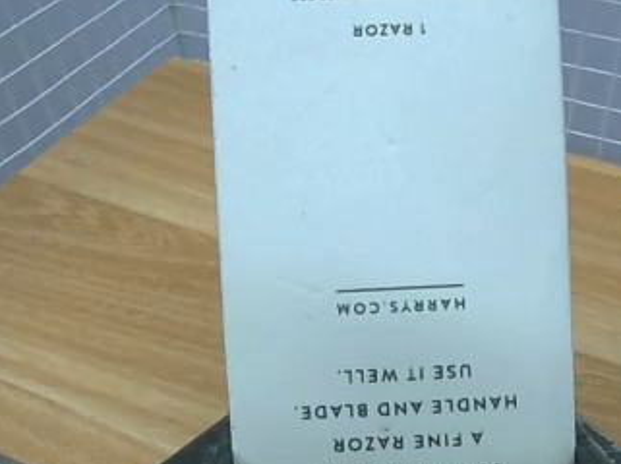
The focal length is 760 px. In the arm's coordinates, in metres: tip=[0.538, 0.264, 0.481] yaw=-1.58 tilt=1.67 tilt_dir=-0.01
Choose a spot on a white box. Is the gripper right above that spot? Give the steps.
White box: pixel (393, 176)
Where the gripper would land: (409, 426)
Error right in the image ≈ -0.001 m
Error up in the image ≈ 0.001 m
Image right, in the arm's axes = (cos(yaw), sin(yaw)) = (cos(-1.58), sin(-1.58)) = (-0.009, -1.000)
Image up, in the arm's axes = (-sin(yaw), cos(yaw)) = (1.000, -0.009)
Move = error right × image right + error up × image up = -0.001 × (-0.009, -1.000) + 0.001 × (1.000, -0.009) = (0.001, 0.001) m
Target = tip + move = (0.538, 0.264) + (0.001, 0.001) = (0.539, 0.265) m
Distance to move = √(0.001² + 0.001²) = 0.001 m
Lined up (within 0.02 m)? 0.001 < 0.02, so yes
